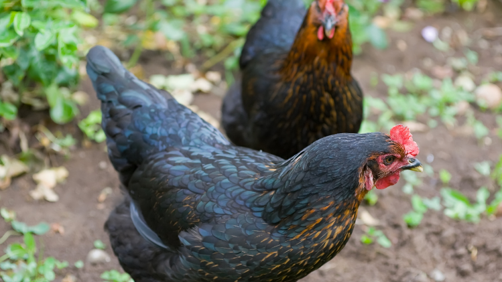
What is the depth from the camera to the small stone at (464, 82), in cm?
507.4
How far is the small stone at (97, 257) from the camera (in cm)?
349.0
